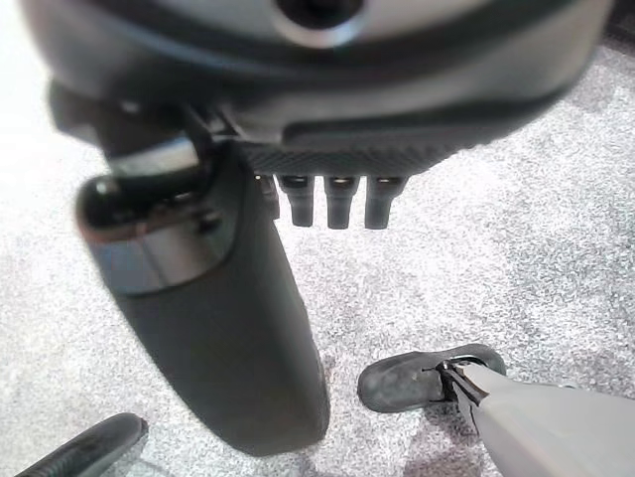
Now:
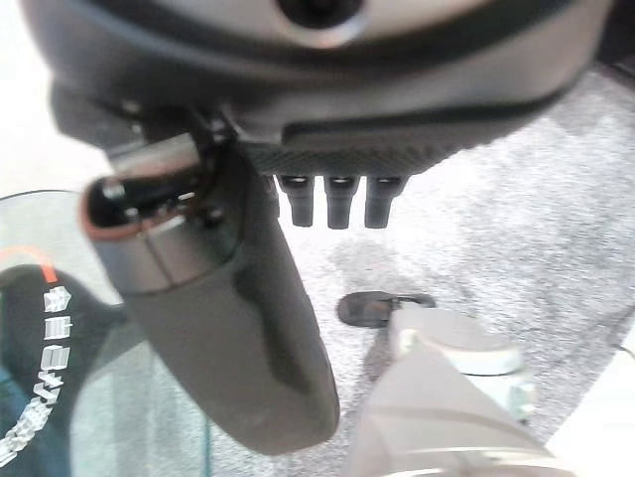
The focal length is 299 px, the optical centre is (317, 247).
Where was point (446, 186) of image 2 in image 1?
[465, 195]
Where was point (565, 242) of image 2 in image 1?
[624, 241]
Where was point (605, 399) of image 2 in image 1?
out of view
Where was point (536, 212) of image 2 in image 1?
[579, 209]
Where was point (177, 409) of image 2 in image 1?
out of view
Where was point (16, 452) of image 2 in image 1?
out of view
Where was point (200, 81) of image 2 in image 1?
on the gripper
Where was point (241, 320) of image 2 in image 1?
moved
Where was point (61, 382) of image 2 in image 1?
out of view
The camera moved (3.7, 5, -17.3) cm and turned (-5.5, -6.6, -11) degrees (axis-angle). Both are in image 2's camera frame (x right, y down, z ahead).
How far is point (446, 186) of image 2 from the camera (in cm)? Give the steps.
Same point in image 1: (465, 195)
Lens distortion: small
With the camera's turn undone = (465, 195) rotated by (5.5, 6.6, 11) degrees = (525, 196)
Parallax in x = 525 − 446 = 79 px
Pixels from centre = 525 − 317 = 208 px
Depth = (focal length × move right − pixels from centre × move ahead) / parallax = (299 × 3.7 − 208 × (-17.3)) / 79 = (1106.3 − (-3598.4)) / 79 = 4704.7 / 79 = 59.6 cm
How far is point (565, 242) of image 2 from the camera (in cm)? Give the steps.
Same point in image 1: (624, 241)
Lens distortion: small
With the camera's turn undone = (624, 241) rotated by (5.5, 6.6, 11) degrees = (701, 280)
Parallax in x = 701 − 565 = 136 px
Pixels from centre = 701 − 317 = 384 px
Depth = (focal length × move right − pixels from centre × move ahead) / parallax = (299 × 3.7 − 384 × (-17.3)) / 136 = (1106.3 − (-6643.2)) / 136 = 7749.5 / 136 = 57.0 cm
